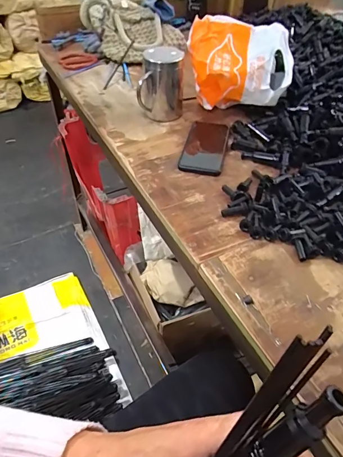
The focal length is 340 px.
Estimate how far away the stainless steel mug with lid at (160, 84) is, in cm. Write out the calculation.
Edges: (162, 46), (159, 122)
Physical span ≈ 15.0 cm
Span in the image = √((162 - 159)² + (122 - 46)²) = 76 px
Depth = focal length · physical span / span in the image = 340 · 15.0 / 76 = 67.1 cm
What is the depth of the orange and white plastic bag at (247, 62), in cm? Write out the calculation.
Edges: (190, 60), (293, 60)
Physical span ≈ 20.6 cm
Span in the image = 293 - 190 = 103 px
Depth = focal length · physical span / span in the image = 340 · 20.6 / 103 = 68.0 cm
